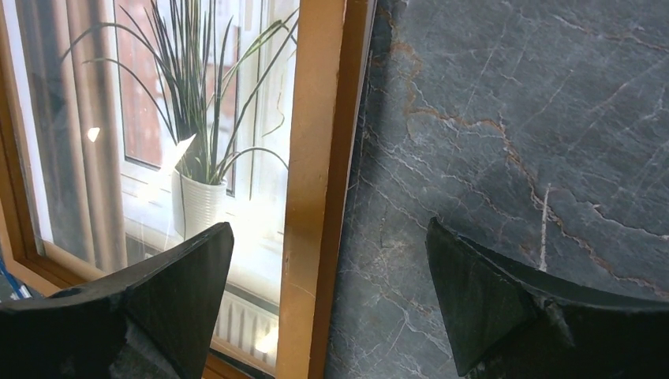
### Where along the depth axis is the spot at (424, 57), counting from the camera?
~5.4 inches.

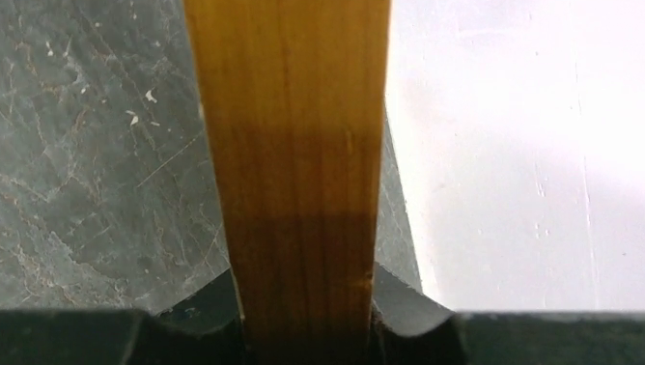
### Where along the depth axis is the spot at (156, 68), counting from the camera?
~13.5 inches.

